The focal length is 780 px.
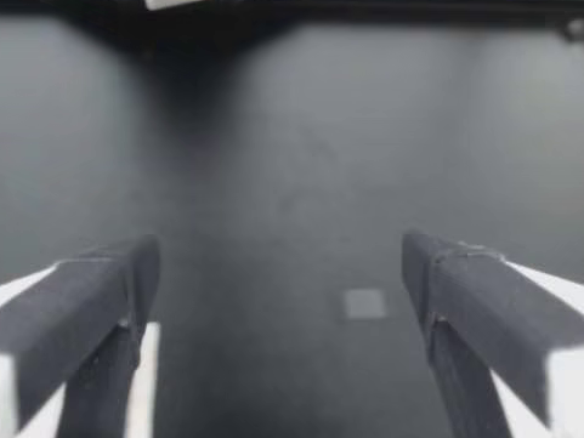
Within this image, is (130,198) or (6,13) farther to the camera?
(6,13)

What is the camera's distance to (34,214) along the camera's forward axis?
0.422 m

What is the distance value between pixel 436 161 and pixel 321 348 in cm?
16.5

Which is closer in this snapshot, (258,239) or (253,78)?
(258,239)

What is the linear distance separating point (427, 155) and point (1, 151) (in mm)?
257

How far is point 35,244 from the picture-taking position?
1.328 ft

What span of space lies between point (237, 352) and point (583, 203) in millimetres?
226

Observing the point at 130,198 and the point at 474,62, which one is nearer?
the point at 130,198

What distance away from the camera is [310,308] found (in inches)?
14.92

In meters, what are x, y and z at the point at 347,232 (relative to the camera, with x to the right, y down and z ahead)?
(0.030, 0.007, 0.422)

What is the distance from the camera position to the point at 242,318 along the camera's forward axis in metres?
0.372

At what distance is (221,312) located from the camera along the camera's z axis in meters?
0.375

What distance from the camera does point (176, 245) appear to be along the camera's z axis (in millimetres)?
409

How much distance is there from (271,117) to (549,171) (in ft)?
0.580

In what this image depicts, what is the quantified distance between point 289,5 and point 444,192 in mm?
239

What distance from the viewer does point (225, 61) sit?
55.2cm

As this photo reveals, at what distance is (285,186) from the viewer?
1.474 ft

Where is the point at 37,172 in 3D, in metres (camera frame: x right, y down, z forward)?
(-0.147, -0.027, 0.449)

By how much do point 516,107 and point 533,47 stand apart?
0.290 feet

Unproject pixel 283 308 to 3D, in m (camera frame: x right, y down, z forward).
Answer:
(-0.004, 0.044, 0.378)

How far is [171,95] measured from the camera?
20.32 inches
